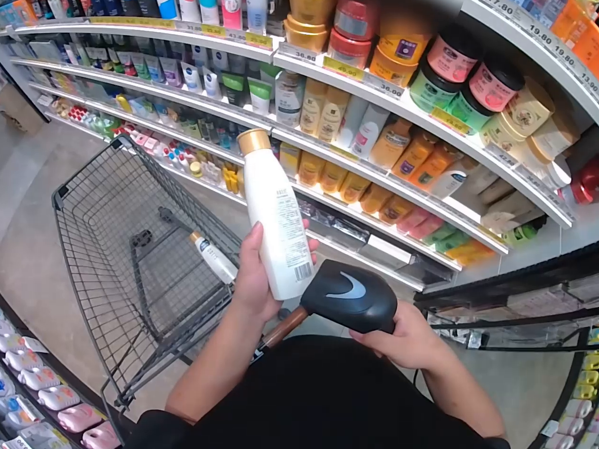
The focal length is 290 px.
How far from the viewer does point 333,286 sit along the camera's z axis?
31.2 cm

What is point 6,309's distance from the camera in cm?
108.1

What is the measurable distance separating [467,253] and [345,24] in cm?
95.7

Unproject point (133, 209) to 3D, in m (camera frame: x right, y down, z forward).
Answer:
(-0.658, -0.065, 1.026)

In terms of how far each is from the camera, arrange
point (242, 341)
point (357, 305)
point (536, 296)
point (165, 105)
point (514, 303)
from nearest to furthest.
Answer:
point (357, 305) → point (242, 341) → point (536, 296) → point (514, 303) → point (165, 105)

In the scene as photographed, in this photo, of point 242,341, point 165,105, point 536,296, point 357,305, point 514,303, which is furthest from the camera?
point 165,105

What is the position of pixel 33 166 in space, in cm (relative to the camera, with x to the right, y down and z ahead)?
(-195.3, -45.8, 144.5)

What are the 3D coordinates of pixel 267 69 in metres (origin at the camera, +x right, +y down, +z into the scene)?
(-0.079, -0.427, 0.714)

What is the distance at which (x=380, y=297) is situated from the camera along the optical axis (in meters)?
0.301

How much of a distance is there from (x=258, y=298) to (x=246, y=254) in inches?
2.45

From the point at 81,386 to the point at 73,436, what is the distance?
48.4 centimetres

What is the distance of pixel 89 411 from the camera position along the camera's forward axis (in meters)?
0.902

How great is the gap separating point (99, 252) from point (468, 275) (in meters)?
1.455

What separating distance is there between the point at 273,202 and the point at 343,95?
437mm

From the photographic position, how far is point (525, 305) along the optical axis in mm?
724

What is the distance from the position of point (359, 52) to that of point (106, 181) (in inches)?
37.48

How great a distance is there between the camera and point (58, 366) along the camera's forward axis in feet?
3.528

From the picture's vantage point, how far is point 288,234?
1.210 ft

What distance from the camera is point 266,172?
36.8 cm

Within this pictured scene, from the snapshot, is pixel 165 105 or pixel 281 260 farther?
pixel 165 105

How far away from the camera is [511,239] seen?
0.783 m

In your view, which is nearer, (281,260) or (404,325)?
(404,325)
